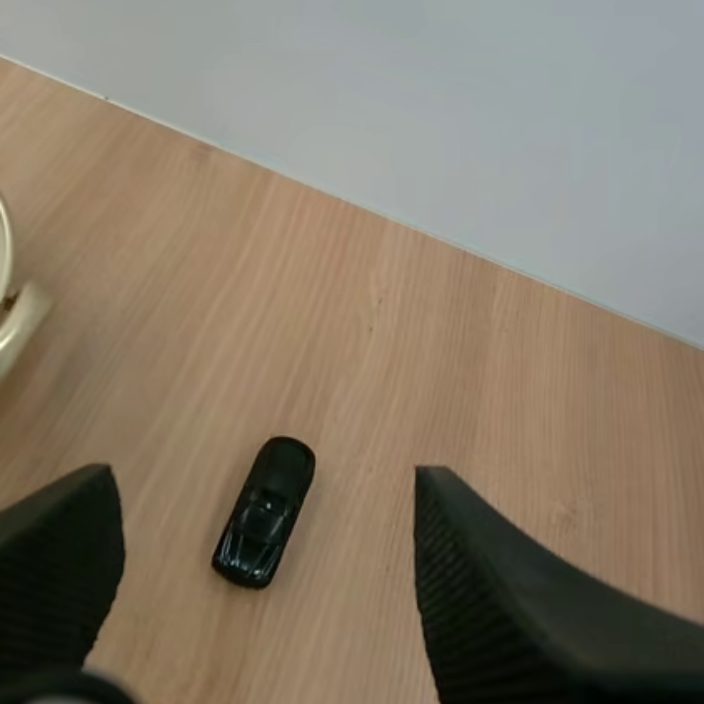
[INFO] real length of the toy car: 6.8 centimeters
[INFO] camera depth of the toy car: 27.8 centimeters
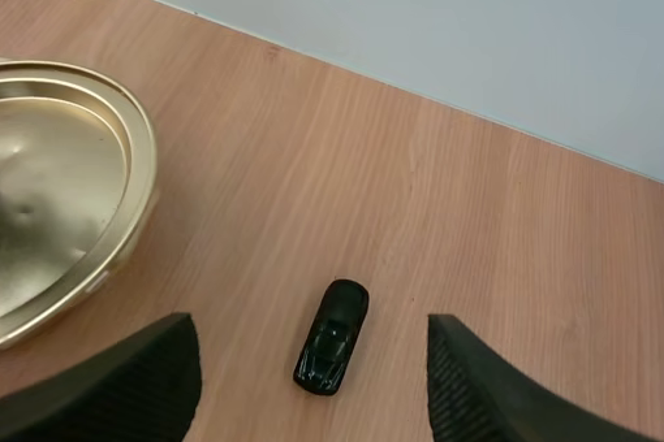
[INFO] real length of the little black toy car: 6.7 centimeters
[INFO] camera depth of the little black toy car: 28.8 centimeters
